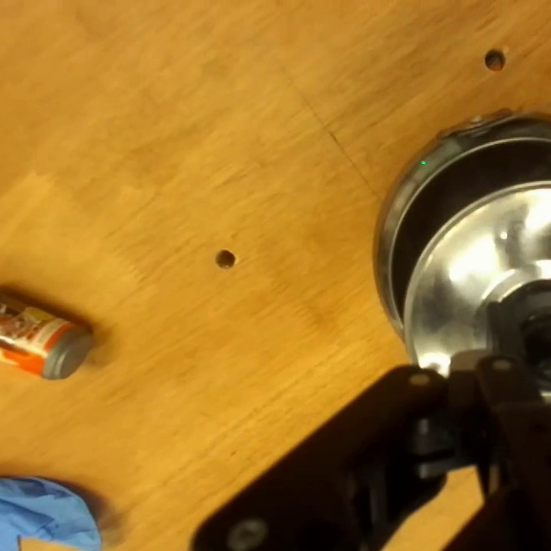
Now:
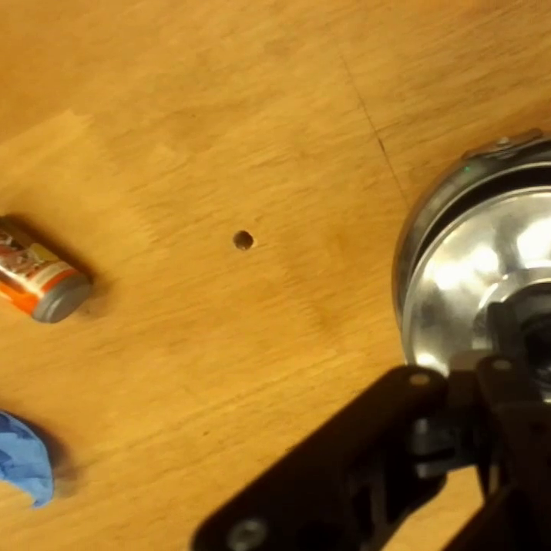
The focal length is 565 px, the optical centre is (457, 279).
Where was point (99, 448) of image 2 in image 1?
[135, 491]
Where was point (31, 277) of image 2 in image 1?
[32, 339]
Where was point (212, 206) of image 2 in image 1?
[188, 233]
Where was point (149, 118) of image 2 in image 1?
[109, 162]
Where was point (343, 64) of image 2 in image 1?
[280, 69]
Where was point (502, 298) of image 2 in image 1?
moved
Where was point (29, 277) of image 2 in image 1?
[30, 339]
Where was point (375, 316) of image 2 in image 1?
[366, 303]
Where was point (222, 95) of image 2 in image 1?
[173, 124]
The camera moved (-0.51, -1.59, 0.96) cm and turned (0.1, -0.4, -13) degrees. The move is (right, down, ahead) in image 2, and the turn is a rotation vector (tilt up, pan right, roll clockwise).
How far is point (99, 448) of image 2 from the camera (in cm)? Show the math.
Match in image 1: (135, 491)
Lens distortion: small
With the camera's turn undone = (135, 491) rotated by (-0.1, 0.4, 13) degrees = (101, 414)
Disparity in y = 414 - 448 = -34 px
Pixels from centre = 414 - 279 = 135 px
Depth = (focal length · move down - pixels from centre · move ahead) / disparity = (565 · (-1.59) - 135 · 0.96) / (-34) = (-898.35 - 129.6) / (-34) = -1027.95 / (-34) = 30.2 cm
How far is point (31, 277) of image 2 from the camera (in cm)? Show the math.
Match in image 1: (32, 339)
Lens distortion: small
With the camera's turn undone = (32, 339) rotated by (-0.1, 0.4, 13) degrees = (35, 243)
Disparity in y = 243 - 277 = -34 px
Pixels from centre = 243 - 279 = -36 px
Depth = (focal length · move down - pixels from centre · move ahead) / disparity = (565 · (-1.59) - (-36) · 0.96) / (-34) = (-898.35 - (-34.56)) / (-34) = -863.79 / (-34) = 25.4 cm
